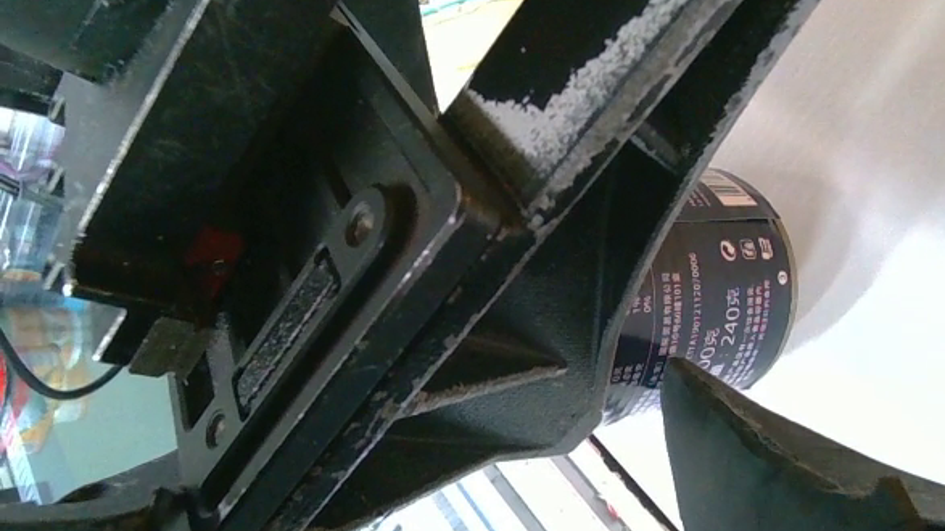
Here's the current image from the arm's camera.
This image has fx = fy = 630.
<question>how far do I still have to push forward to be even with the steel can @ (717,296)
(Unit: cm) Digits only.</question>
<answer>1.4</answer>
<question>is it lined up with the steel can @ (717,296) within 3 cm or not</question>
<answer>Nope.</answer>
